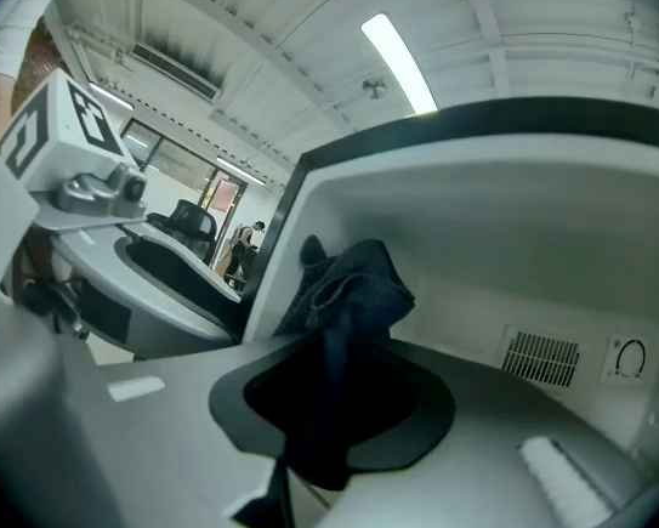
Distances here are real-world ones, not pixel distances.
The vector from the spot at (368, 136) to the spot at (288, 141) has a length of 3.43 metres.
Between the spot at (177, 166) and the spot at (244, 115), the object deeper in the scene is the spot at (177, 166).
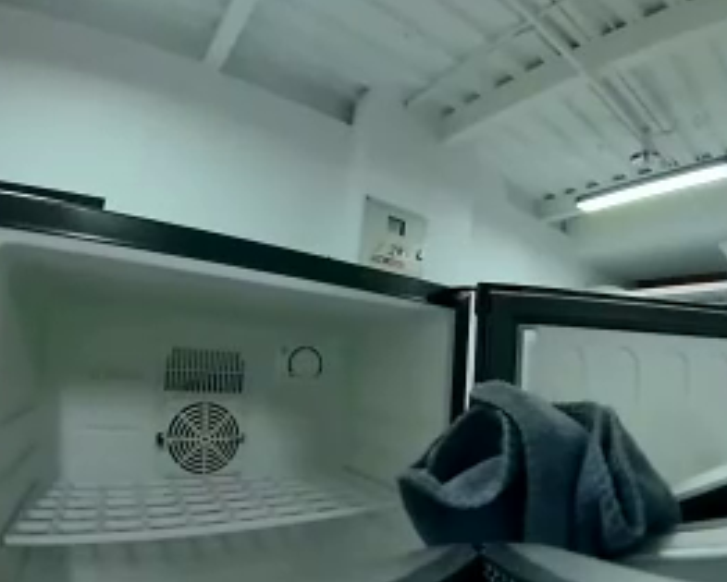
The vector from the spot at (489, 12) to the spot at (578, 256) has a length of 2.78 metres.
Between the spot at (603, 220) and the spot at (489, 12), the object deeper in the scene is the spot at (603, 220).
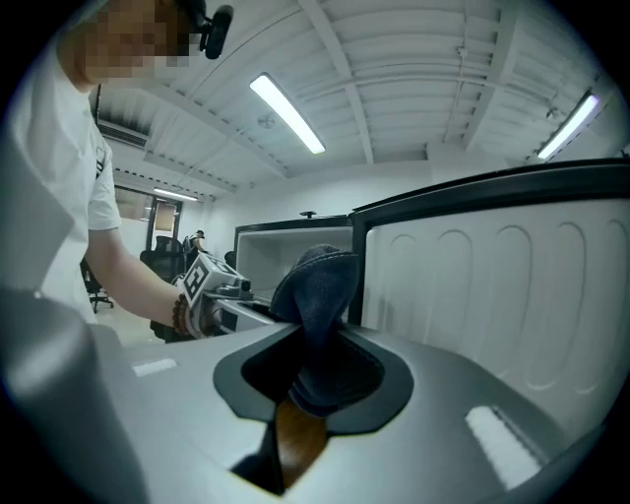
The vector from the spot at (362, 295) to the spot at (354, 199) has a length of 2.39 metres.
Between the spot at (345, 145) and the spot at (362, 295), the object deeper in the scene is the spot at (345, 145).
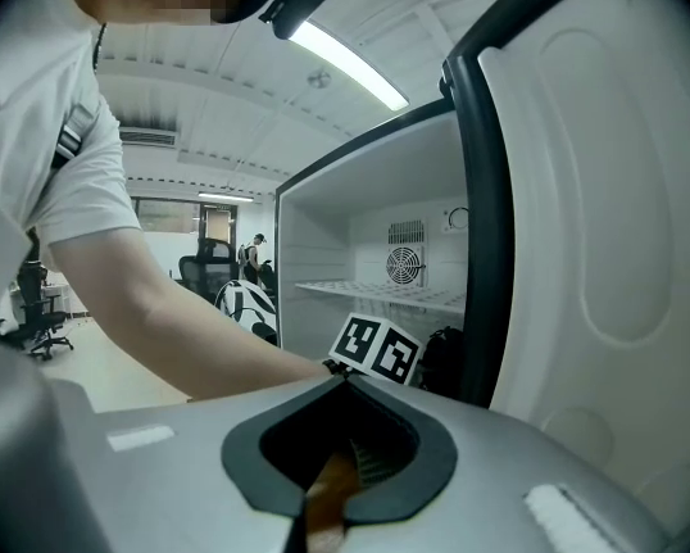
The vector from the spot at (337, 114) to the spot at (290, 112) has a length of 0.61 metres.
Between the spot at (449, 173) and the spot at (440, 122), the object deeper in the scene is the spot at (449, 173).
